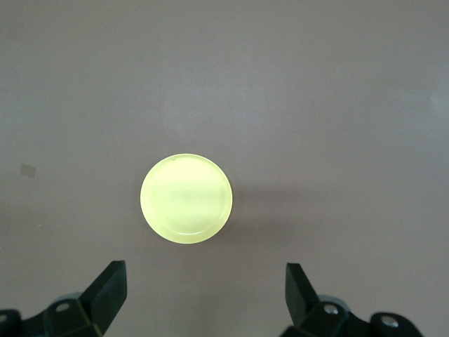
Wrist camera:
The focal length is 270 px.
[INFO] fingertips → the bright round disc at (186, 193): 40 centimeters
